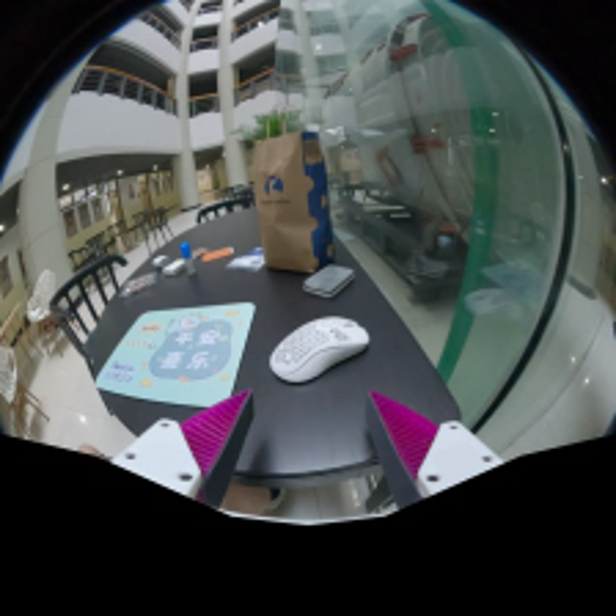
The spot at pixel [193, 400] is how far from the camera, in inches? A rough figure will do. 8
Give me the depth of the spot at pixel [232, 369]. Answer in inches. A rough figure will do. 9
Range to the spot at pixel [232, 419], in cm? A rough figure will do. 12
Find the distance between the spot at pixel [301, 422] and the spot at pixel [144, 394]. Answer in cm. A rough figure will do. 18
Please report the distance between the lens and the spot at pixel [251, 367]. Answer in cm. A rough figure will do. 24
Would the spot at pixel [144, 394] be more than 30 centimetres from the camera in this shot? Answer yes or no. no
